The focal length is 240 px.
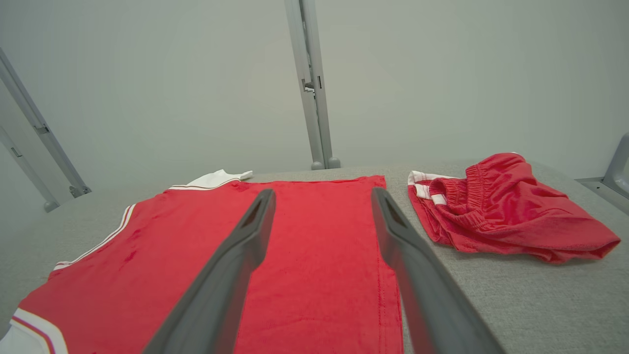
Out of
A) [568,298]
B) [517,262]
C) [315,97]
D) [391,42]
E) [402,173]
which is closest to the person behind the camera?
[568,298]

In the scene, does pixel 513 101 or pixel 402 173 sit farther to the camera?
pixel 513 101

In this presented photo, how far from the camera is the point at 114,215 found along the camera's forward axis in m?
0.427

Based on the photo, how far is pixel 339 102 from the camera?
0.702 metres

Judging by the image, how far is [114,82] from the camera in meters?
0.730

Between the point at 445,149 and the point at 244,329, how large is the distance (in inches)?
28.87

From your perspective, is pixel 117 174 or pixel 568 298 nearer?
pixel 568 298

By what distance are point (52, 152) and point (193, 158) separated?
22.57 inches

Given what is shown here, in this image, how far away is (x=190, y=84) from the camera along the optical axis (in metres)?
0.711

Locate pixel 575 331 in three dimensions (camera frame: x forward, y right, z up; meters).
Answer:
(0.175, 0.203, -0.120)

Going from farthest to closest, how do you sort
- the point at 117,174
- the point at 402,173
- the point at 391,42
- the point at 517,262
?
1. the point at 117,174
2. the point at 391,42
3. the point at 402,173
4. the point at 517,262

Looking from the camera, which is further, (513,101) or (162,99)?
(162,99)

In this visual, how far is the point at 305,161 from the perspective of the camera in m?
0.791

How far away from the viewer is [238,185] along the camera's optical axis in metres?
0.434

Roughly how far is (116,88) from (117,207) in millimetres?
501

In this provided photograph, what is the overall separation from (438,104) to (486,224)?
54.3 centimetres

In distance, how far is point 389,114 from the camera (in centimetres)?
70.3

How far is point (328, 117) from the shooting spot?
72.8cm

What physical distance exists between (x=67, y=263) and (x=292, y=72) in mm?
608

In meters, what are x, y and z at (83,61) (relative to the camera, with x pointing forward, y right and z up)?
(0.707, -0.713, 0.356)

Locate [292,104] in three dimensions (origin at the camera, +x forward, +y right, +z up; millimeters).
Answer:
(710, -65, 210)

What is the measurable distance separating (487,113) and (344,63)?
0.428 metres

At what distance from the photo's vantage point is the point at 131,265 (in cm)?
29.7
